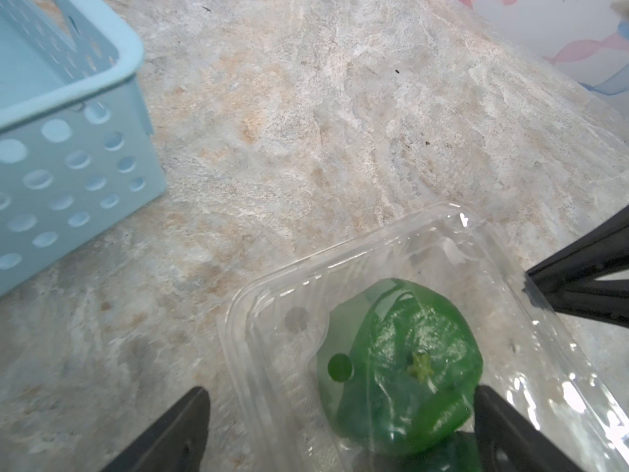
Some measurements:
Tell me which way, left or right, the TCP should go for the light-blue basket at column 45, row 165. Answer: Left
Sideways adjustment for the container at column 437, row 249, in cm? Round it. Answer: 7 cm to the right
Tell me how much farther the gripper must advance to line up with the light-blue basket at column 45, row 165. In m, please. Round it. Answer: 0.05 m
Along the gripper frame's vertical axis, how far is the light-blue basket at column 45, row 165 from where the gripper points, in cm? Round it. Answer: 6 cm up
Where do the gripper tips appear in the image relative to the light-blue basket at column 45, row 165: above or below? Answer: Below
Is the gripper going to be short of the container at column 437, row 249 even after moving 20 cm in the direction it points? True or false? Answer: False
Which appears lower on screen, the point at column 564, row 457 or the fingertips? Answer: The point at column 564, row 457
